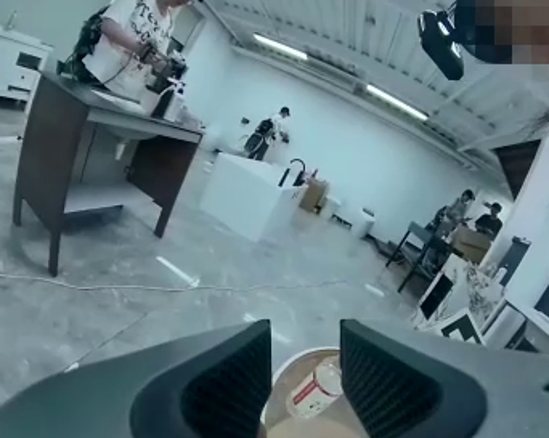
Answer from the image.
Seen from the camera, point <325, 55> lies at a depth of 12.5 ft.
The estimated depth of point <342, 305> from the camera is 6.0 ft.
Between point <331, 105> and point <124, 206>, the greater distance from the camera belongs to point <331, 105>.
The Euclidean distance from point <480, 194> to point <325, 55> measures 13.8 ft.
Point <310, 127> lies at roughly 15.7 ft from the camera.
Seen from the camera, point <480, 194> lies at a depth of 13.0 ft.
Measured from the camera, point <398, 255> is 12.9 ft away.
